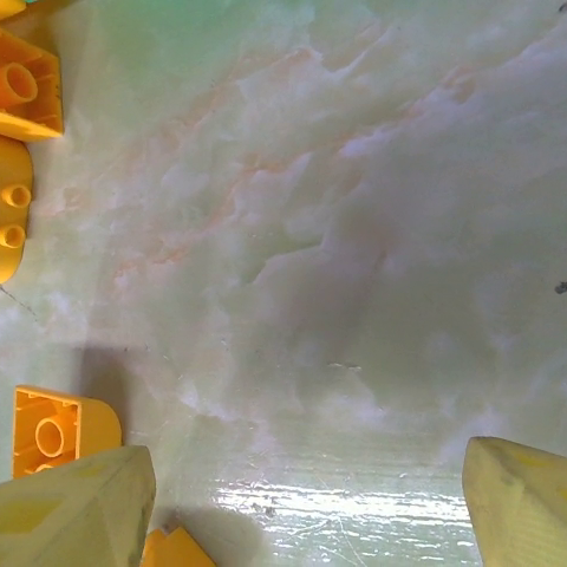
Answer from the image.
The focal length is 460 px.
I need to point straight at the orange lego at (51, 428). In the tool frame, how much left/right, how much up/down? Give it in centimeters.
Move 9 cm left and 4 cm down.
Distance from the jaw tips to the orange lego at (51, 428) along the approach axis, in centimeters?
5 cm or so.
